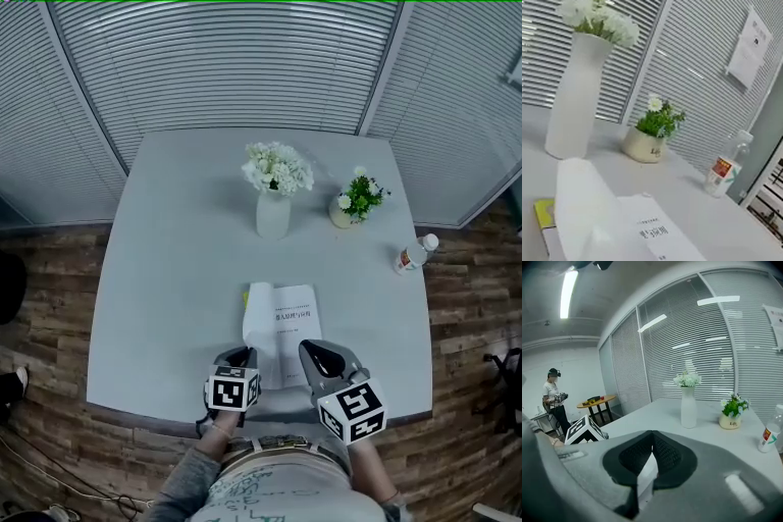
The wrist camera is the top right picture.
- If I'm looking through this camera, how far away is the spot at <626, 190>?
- 33.8 centimeters
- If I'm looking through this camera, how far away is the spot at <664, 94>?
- 108.7 centimeters
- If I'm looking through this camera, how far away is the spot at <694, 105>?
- 123.8 centimeters
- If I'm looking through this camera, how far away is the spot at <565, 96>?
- 33.8 centimeters
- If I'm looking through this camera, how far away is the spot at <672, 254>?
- 20.3 centimeters
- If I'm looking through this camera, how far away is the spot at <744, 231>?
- 39.0 centimeters
